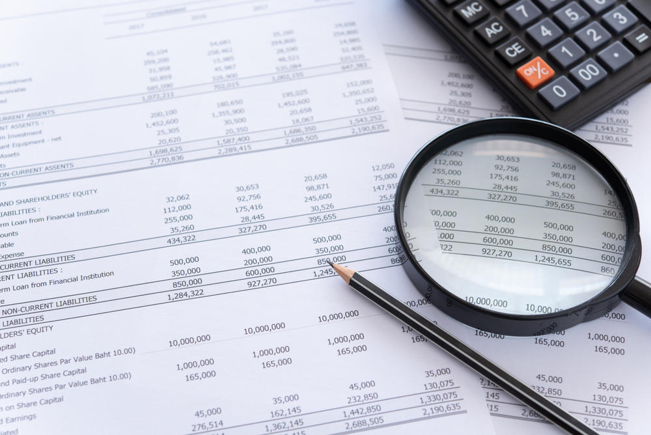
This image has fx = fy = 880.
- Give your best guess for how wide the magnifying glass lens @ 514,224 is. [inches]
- 2.9in
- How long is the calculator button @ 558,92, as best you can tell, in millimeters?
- 14mm
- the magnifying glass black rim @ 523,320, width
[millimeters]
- 81mm
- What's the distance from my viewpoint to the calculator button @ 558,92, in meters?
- 0.312m
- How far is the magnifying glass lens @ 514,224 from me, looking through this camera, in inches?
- 11.5in
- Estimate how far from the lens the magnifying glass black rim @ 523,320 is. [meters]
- 0.274m
